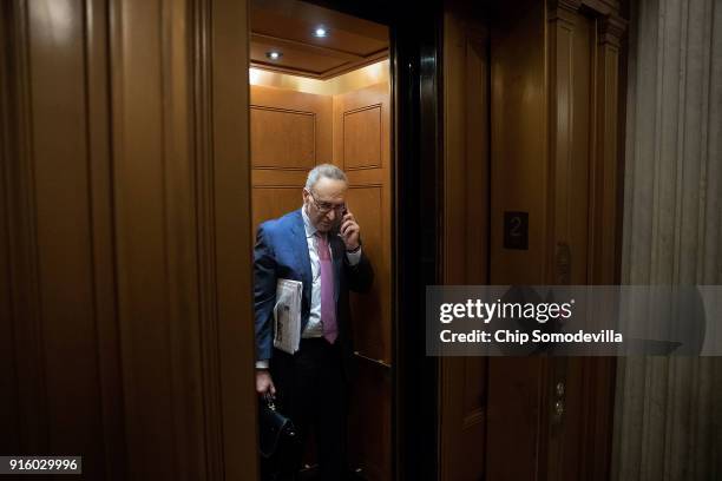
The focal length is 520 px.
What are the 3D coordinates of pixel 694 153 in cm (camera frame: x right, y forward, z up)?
(101, 156, 26)

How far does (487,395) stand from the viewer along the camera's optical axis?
163 centimetres

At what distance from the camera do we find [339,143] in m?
2.35

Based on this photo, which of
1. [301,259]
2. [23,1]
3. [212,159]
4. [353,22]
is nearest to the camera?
[23,1]

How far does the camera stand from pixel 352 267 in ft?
6.81

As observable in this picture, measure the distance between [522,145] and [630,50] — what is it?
2.03ft

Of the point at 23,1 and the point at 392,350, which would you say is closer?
the point at 23,1

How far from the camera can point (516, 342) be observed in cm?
156

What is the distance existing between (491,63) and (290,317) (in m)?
1.13

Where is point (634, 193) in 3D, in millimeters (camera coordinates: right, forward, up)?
(909, 1717, 155)

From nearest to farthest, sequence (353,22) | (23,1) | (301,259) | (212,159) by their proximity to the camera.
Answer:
1. (23,1)
2. (212,159)
3. (353,22)
4. (301,259)

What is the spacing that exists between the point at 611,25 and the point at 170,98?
1.43 meters

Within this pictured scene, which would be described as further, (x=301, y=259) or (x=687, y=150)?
(x=301, y=259)

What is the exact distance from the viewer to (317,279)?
208 cm

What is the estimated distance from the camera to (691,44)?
155 cm

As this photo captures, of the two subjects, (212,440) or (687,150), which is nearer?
(212,440)

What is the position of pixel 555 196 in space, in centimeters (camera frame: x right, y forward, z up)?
(55, 146, 13)

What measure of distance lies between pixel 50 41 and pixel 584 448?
6.09 feet

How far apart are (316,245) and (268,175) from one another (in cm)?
41

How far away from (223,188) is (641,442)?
65.7 inches

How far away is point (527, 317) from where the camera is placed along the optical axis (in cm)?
155

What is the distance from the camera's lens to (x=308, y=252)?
204 cm

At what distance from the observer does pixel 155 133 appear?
0.82 m
